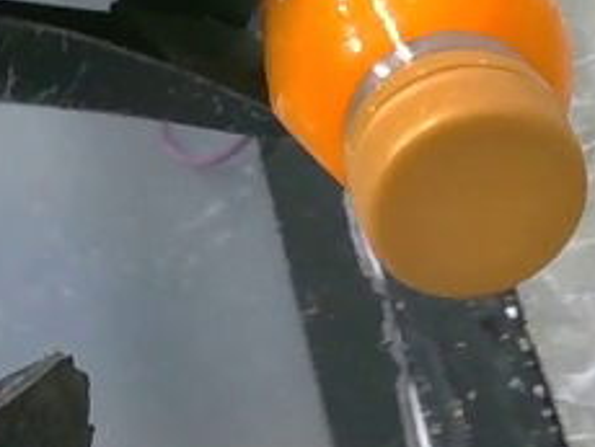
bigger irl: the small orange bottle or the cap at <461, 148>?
small orange bottle
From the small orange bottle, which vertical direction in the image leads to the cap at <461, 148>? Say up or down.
down
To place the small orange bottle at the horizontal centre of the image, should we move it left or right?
left
